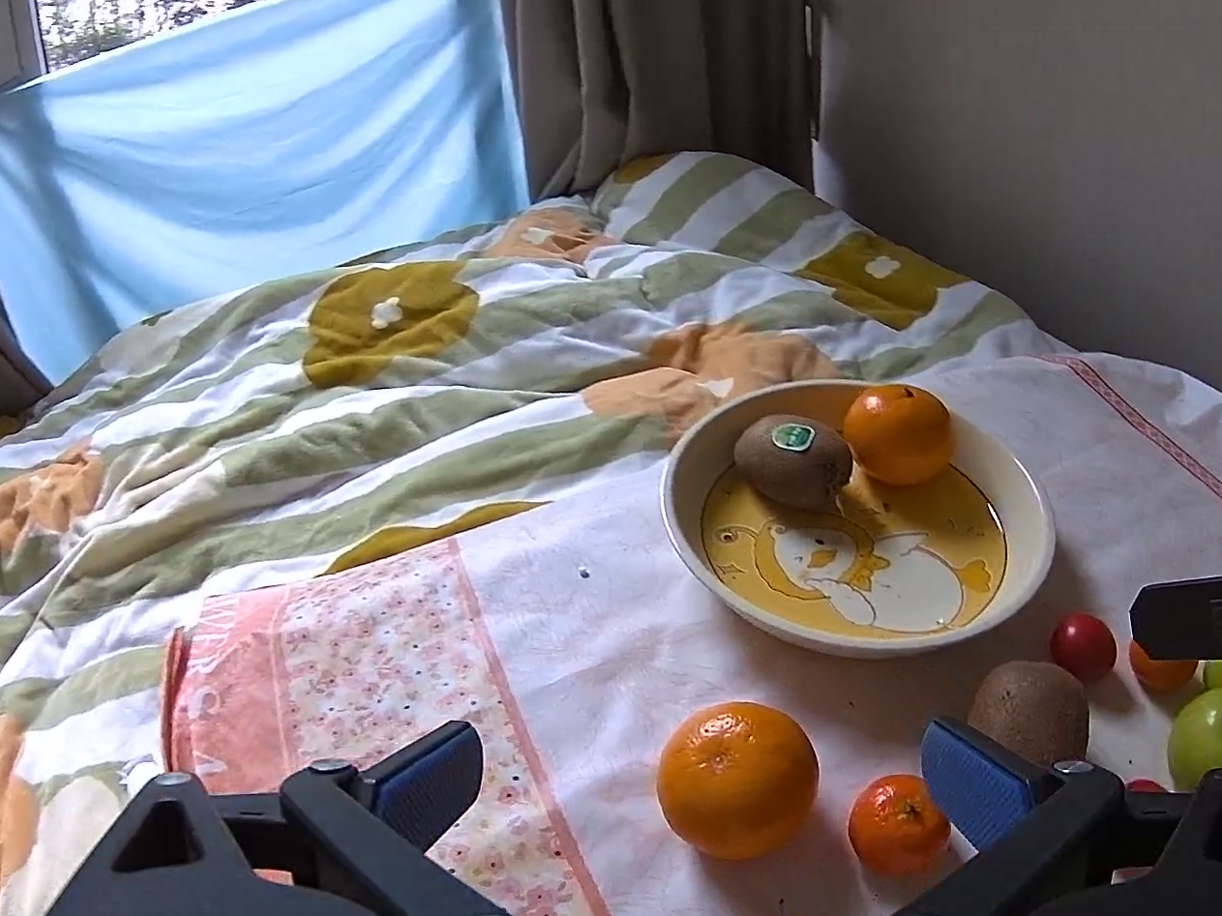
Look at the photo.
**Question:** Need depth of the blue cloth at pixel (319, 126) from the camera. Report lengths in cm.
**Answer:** 107.3 centimeters.

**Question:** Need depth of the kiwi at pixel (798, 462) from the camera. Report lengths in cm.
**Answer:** 36.0 centimeters.

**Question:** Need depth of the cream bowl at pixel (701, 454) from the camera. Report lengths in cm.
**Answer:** 39.0 centimeters.

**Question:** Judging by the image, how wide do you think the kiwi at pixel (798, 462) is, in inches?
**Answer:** 2.4 inches.

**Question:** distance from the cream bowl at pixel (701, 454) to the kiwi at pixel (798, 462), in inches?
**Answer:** 2.3 inches.

